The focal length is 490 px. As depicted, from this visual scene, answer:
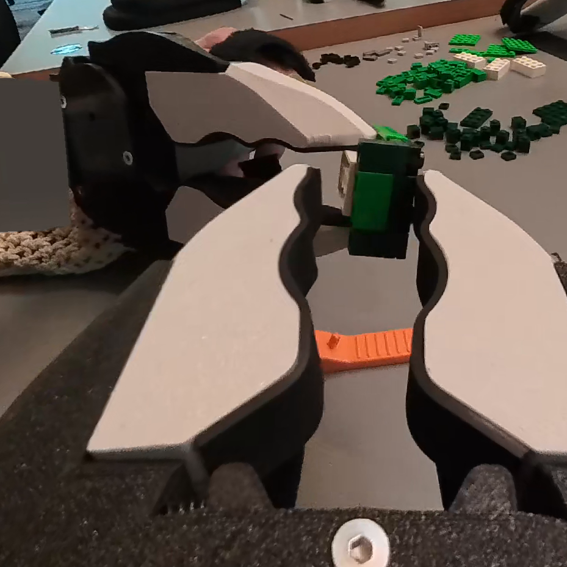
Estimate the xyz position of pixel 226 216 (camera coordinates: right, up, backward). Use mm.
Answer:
(-11, 15, -107)

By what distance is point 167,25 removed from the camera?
65.0 centimetres

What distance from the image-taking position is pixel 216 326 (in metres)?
0.084

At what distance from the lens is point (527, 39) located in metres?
0.505

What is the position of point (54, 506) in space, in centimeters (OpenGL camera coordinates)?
(-2.5, -2.4, -6.6)

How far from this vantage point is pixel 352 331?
242 millimetres

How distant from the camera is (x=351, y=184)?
0.435ft

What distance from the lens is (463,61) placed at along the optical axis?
46.3cm

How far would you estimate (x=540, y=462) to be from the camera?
6.1 centimetres

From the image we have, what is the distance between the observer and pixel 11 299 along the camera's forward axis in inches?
12.16

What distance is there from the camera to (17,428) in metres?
0.075

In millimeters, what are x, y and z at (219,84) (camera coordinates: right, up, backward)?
(-21, 70, -166)
